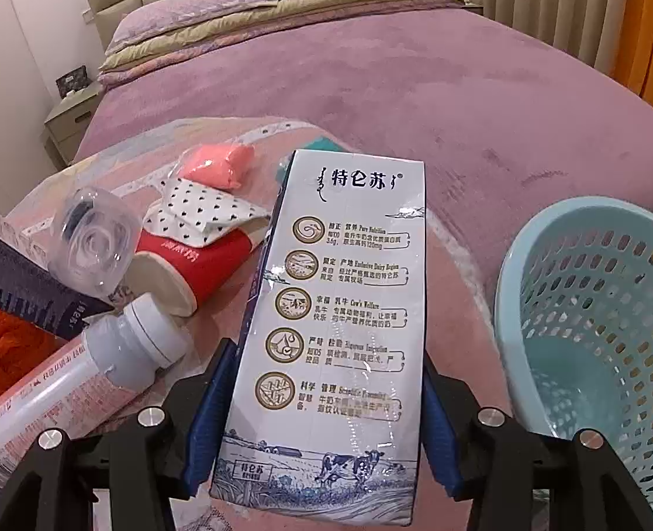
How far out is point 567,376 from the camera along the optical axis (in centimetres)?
36.3

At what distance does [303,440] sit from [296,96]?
82.9 centimetres

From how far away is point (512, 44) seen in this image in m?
0.97

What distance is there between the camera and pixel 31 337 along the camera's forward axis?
0.16m

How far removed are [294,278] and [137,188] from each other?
253 millimetres

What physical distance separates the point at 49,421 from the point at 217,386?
0.403ft

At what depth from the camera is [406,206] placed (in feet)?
0.40

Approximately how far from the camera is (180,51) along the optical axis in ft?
3.86

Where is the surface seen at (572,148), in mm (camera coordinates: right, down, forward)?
(492, -231, 570)

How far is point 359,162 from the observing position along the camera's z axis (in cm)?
13.1

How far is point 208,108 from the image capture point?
0.81 meters

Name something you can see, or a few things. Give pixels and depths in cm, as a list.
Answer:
- white milk carton [342, 337]: 9.9 cm
- light blue basket [628, 343]: 29.3 cm

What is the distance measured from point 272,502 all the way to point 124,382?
10.5cm

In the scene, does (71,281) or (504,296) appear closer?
(71,281)

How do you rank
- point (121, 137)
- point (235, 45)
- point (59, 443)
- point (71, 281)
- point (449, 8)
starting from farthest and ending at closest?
1. point (449, 8)
2. point (235, 45)
3. point (121, 137)
4. point (71, 281)
5. point (59, 443)

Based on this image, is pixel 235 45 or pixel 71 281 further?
pixel 235 45

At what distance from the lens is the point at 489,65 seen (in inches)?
32.87

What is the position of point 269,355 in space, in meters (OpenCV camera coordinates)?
(-0.016, 0.025, 0.098)
